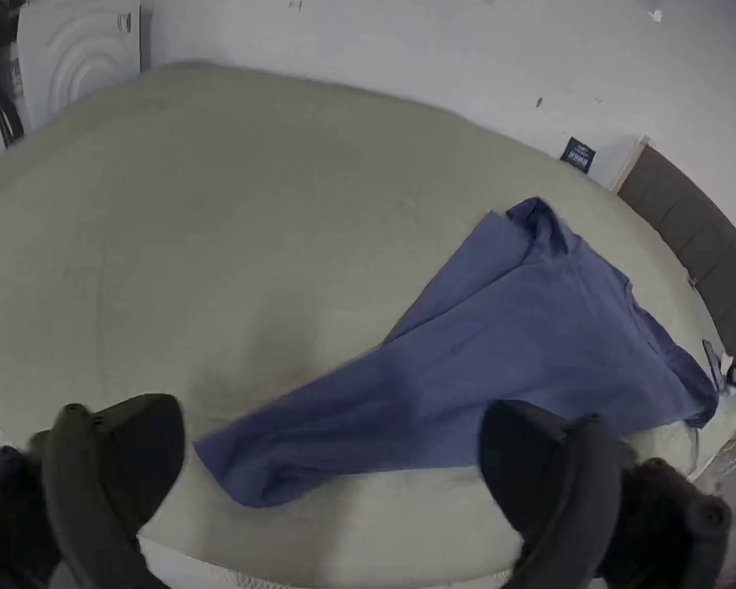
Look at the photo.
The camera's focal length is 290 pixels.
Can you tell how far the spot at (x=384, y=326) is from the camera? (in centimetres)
24.8
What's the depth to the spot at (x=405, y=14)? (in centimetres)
67.4
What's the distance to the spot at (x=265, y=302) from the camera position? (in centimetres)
23.2
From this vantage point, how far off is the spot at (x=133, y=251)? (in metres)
0.219
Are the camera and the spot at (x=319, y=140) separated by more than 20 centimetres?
Yep
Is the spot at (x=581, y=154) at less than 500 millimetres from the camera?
Nope
